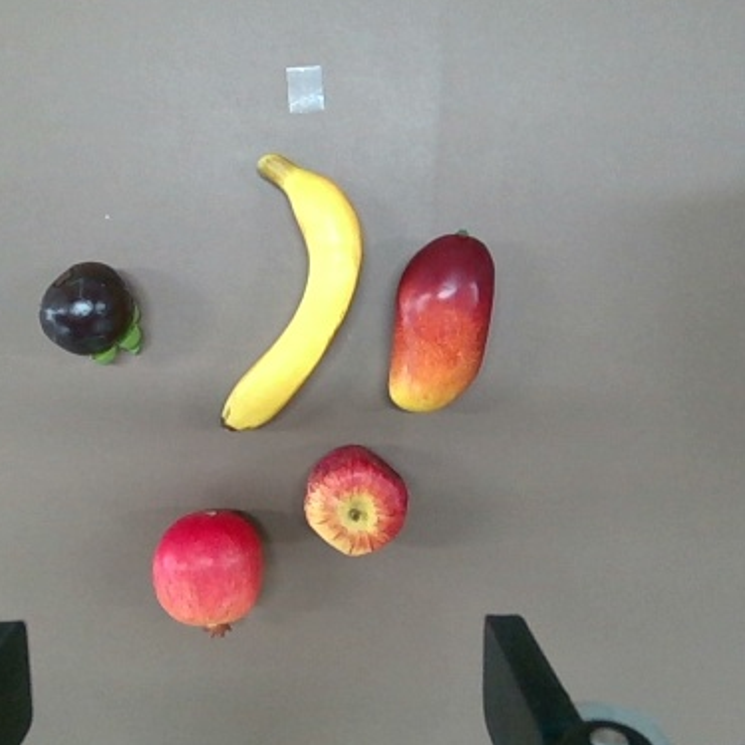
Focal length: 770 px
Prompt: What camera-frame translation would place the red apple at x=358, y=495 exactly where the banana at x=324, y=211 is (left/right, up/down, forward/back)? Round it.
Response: Left: 2cm, up: 19cm and forward: 0cm.

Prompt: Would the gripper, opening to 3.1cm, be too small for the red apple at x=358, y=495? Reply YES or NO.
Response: YES.

